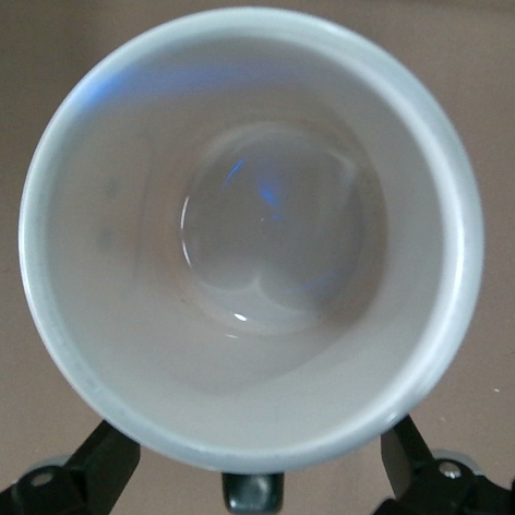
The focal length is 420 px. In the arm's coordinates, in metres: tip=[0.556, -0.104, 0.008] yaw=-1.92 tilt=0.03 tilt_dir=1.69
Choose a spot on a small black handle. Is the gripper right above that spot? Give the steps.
Small black handle: pixel (253, 491)
Where the gripper would land: (260, 409)
Error right in the image ≈ 0.002 m
Error up in the image ≈ 0.003 m
Image right, in the arm's axes = (cos(yaw), sin(yaw)) = (cos(-1.92), sin(-1.92)) = (-0.342, -0.940)
Image up, in the arm's axes = (-sin(yaw), cos(yaw)) = (0.940, -0.342)
Move = error right × image right + error up × image up = 0.002 × (-0.342, -0.940) + 0.003 × (0.940, -0.342) = (0.002, -0.003) m
Target = tip + move = (0.556, -0.104) + (0.002, -0.003) = (0.558, -0.107) m
Length of the move = √(0.002² + (-0.003)²) = 0.004 m
Lined up (within 0.02 m)? 0.004 < 0.02, so yes
